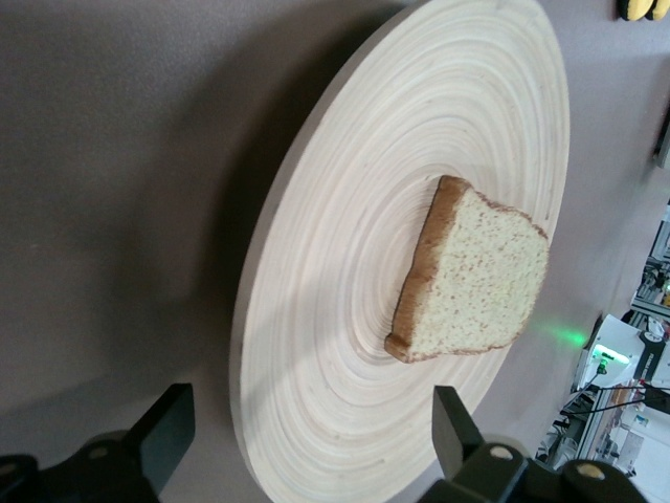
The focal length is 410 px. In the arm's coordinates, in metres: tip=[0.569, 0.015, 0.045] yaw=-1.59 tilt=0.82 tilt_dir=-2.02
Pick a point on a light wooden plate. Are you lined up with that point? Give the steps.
Light wooden plate: pixel (454, 89)
Spot straight below the gripper: (279, 383)
Offset right in the image ≈ 0.127 m
Offset up in the image ≈ 0.117 m
Image right, in the arm's axes = (cos(yaw), sin(yaw)) = (cos(-1.59), sin(-1.59)) = (-0.019, -1.000)
Image up, in the arm's axes = (-sin(yaw), cos(yaw)) = (1.000, -0.019)
Move = offset right × image right + offset up × image up = 0.127 × (-0.019, -1.000) + 0.117 × (1.000, -0.019) = (0.115, -0.129) m
New position = tip + move = (0.569, 0.015) + (0.115, -0.129) = (0.684, -0.114) m
Distance to move = √(0.115² + (-0.129)²) = 0.173 m
Lined up (within 0.02 m)? 0.173 ≥ 0.02, so no
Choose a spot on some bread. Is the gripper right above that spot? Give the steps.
Bread: pixel (473, 283)
Spot straight below the gripper: (279, 383)
Offset right in the image ≈ 0.160 m
Offset up in the image ≈ -0.007 m (as if seen from straight overhead; perspective puts the point's pixel above the landing spot)
Image right, in the arm's axes = (cos(yaw), sin(yaw)) = (cos(-1.59), sin(-1.59)) = (-0.019, -1.000)
Image up, in the arm's axes = (-sin(yaw), cos(yaw)) = (1.000, -0.019)
Move = offset right × image right + offset up × image up = 0.160 × (-0.019, -1.000) + (-0.007) × (1.000, -0.019) = (-0.010, -0.160) m
New position = tip + move = (0.569, 0.015) + (-0.010, -0.160) = (0.559, -0.145) m
Distance to move = √((-0.010)² + (-0.160)²) = 0.160 m
Lined up (within 0.02 m)? 0.160 ≥ 0.02, so no
